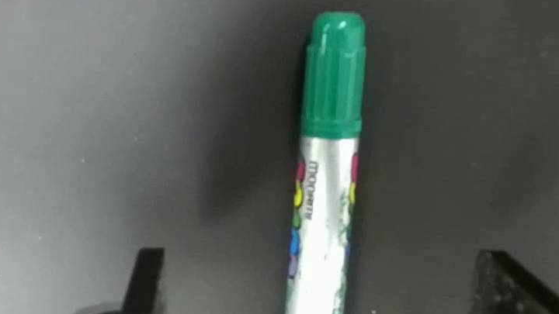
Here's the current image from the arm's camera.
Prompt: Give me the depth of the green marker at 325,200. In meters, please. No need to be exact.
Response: Looks like 0.17 m.

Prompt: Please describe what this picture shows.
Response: A marker with a green cap and a silvery-white body lies on a dark grey surface, with dark gripper fingertips at the lower left and right.

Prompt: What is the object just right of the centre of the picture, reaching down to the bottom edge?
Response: A marker with a green cap

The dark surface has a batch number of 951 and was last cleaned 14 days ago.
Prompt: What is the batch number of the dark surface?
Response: 951

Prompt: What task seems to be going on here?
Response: A gripper seems to be getting ready to pick up a marker.

